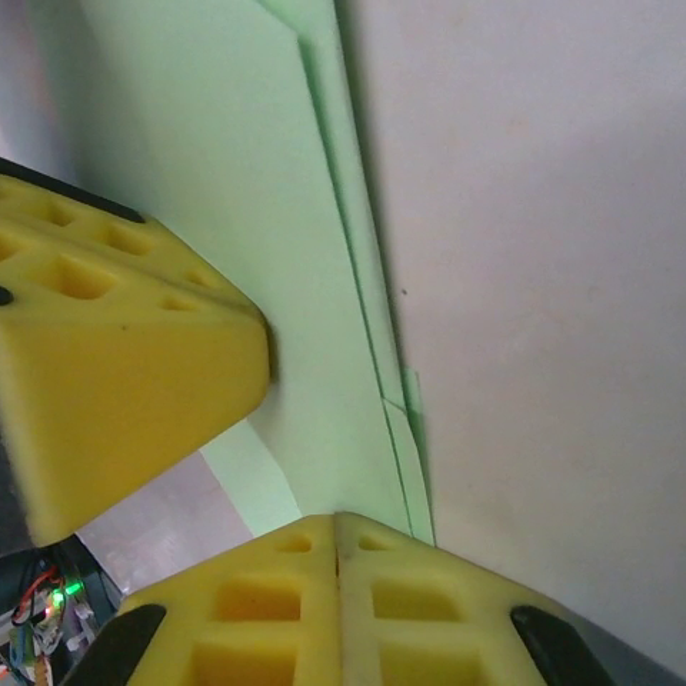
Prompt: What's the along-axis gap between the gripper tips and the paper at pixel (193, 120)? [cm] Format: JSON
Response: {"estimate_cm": 2}

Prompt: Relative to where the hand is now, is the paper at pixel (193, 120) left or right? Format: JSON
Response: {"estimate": "left"}

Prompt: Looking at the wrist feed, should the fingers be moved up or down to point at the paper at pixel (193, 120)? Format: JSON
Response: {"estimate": "up"}

